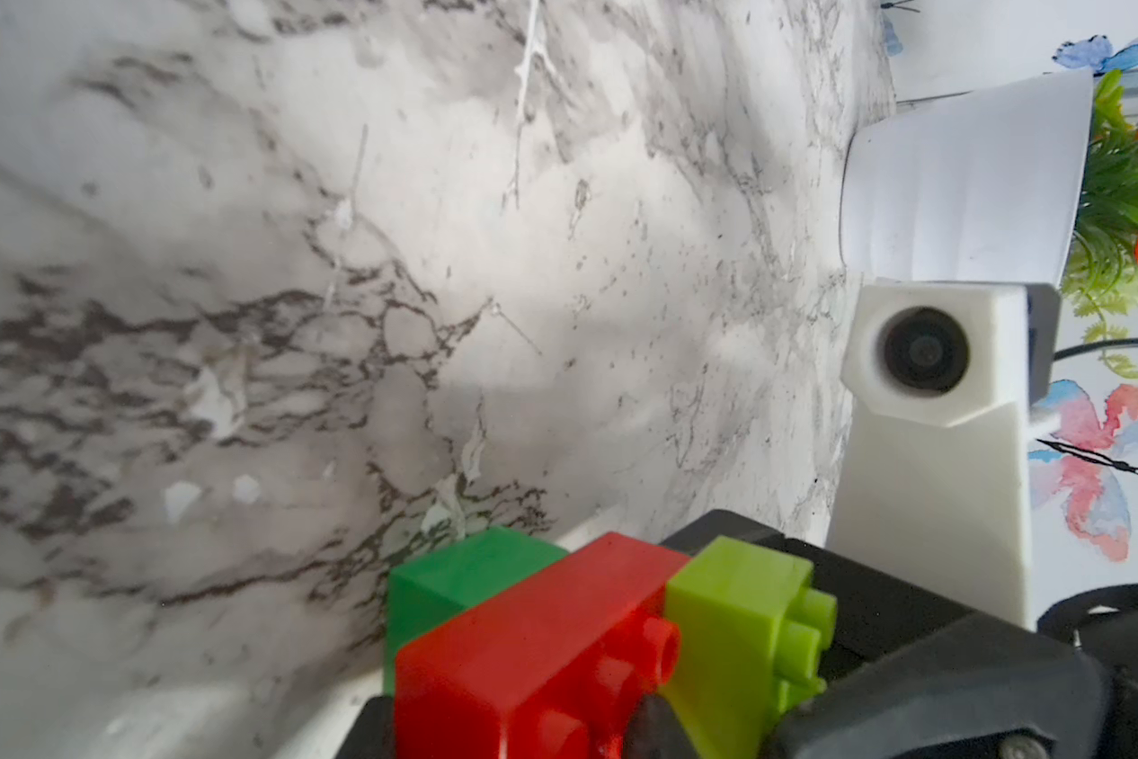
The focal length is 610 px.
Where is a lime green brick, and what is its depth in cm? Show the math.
Location: (752, 620)
Endpoints: (665, 599), (801, 701)
Apparent span = √((801 - 665)² + (701 - 599)²) = 170 px
True span ≈ 2.6 cm
Depth = focal length · true span / apparent span = 610 · 2.6 / 170 = 9.3 cm
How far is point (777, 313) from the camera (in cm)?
28.6
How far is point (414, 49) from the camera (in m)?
0.097
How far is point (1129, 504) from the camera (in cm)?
53.7
